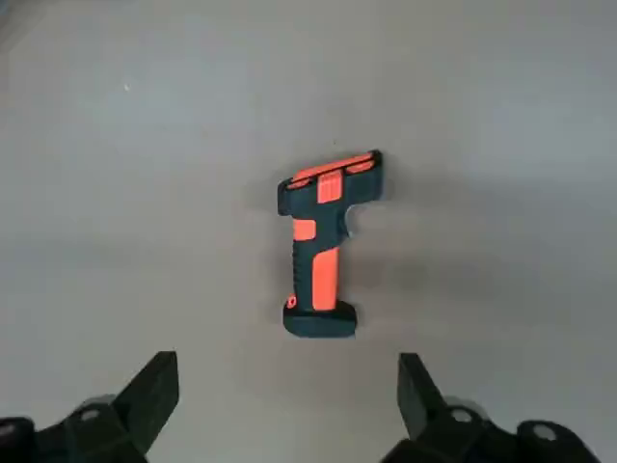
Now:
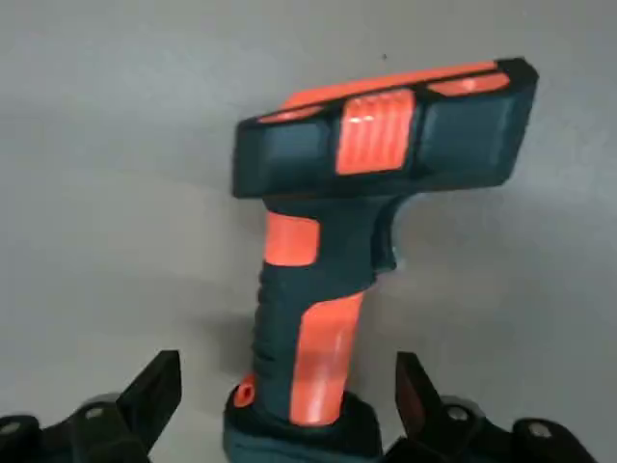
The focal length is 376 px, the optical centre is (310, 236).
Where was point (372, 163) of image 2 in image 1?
[330, 198]
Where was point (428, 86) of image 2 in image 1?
[346, 168]
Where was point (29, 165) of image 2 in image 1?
[175, 211]
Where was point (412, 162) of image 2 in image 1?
[343, 196]
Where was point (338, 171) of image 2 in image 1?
[318, 202]
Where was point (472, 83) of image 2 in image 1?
[361, 166]
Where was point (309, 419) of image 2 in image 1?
[322, 306]
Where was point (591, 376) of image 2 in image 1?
[457, 278]
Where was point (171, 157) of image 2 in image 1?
[242, 199]
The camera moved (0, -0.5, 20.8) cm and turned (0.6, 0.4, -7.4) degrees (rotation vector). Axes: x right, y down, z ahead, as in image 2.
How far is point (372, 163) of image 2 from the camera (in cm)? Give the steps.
Match in image 1: (330, 198)
Lens distortion: small
Without the rotation = (330, 198) rotated by (-0.6, -0.4, 7.4) degrees = (332, 205)
Parallax in y = 205 - 163 = 42 px
Pixels from centre = 205 - 236 = -31 px
Depth = (focal length * move down - pixels from centre * move ahead) / parallax = (376 * (-0.5) - (-31) * 20.8) / 42 = (-188 - (-644.8)) / 42 = 456.8 / 42 = 10.9 cm
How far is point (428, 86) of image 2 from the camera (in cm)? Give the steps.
Match in image 1: (346, 168)
Lens distortion: small
Without the rotation = (346, 168) rotated by (-0.6, -0.4, 7.4) degrees = (351, 177)
Parallax in y = 177 - 86 = 91 px
Pixels from centre = 177 - 236 = -59 px
Depth = (focal length * move down - pixels from centre * move ahead) / parallax = (376 * (-0.5) - (-59) * 20.8) / 91 = (-188 - (-1227.2)) / 91 = 1039.2 / 91 = 11.4 cm
